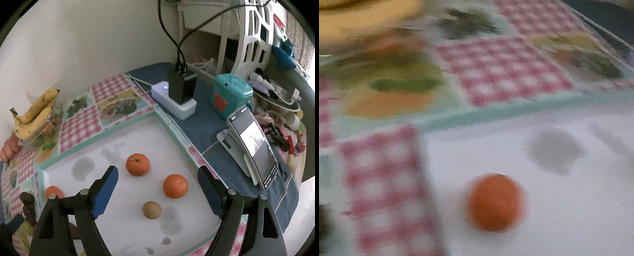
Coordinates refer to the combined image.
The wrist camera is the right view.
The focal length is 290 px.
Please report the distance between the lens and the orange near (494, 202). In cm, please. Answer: I'd estimate 18 cm.
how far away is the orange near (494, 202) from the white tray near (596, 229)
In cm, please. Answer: About 9 cm apart.
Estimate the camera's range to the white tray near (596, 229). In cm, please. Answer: I'd estimate 21 cm.
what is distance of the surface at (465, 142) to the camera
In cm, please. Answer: 24 cm or so.
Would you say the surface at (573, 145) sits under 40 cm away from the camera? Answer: Yes.
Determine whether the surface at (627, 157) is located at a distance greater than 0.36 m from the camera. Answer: No.
